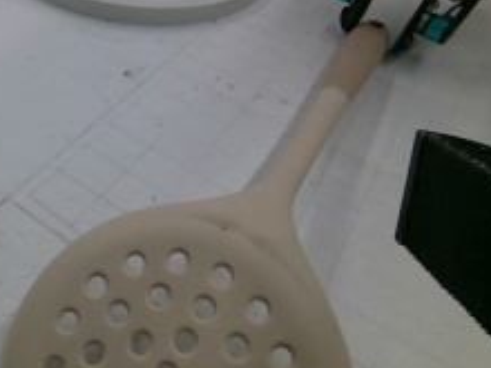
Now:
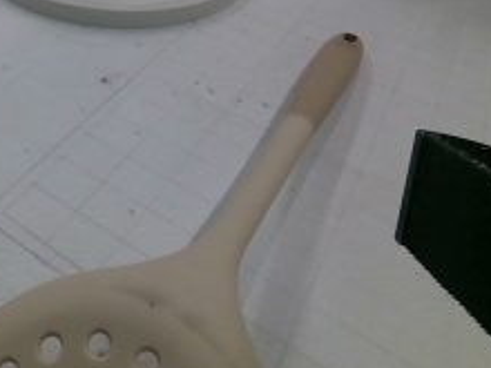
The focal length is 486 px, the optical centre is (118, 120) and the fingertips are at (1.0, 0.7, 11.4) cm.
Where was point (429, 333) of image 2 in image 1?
[444, 324]
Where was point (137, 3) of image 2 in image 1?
[159, 0]
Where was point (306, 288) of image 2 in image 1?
[326, 277]
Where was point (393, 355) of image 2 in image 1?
[409, 344]
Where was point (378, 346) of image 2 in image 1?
[394, 334]
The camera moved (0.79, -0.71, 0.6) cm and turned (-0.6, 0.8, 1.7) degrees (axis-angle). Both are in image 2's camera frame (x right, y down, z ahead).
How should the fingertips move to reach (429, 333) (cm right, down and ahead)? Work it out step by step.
In image 1: (444, 324)
Lens distortion: small
Without the rotation = (444, 324) rotated by (0.6, -0.8, -1.7) degrees = (439, 307)
Disparity in y = 307 - 333 = -26 px
Pixels from centre = 307 - 120 = 187 px
Depth = (focal length × move down - pixels from centre × move ahead) / disparity = (486 × (-0.71) - 187 × 0.6) / (-26) = (-345.06 - 112.2) / (-26) = -457.26 / (-26) = 17.6 cm
Right of the camera ≈ 11.4 cm
Down from the camera ≈ 7.8 cm
From the fingertips = (right, down, depth) - fingertips = (11.4, 7.8, 17.6) - (1.0, 0.7, 11.4) = (10.4, 7.1, 6.2) cm
Between the fingers? no
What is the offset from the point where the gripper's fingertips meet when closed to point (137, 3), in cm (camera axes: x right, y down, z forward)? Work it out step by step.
In image 1: (159, 0)
Lens distortion: small
Without the rotation = (159, 0) rotated by (0.6, -0.8, -1.7) degrees = (149, -6)
Disparity in x = 149 - 137 = 12 px
Pixels from centre = 149 - 118 = 31 px
Depth = (focal length × move right - pixels from centre × move ahead) / disparity = (486 × 0.79 - 31 × 0.6) / 12 = (383.94 - 18.6) / 12 = 365.34 / 12 = 30.4 cm
Right of the camera = (x - centre x) × depth / focal length = (137 - 118) × 30.4 / 486 = 1.2 cm
Down from the camera = (y - centre y) × depth / focal length = (3 - 120) × 30.4 / 486 = -7.3 cm
From the fingertips = (right, down, depth) - fingertips = (1.2, -7.3, 30.4) - (1.0, 0.7, 11.4) = (0.2, -8.0, 19.0) cm
Between the fingers? no
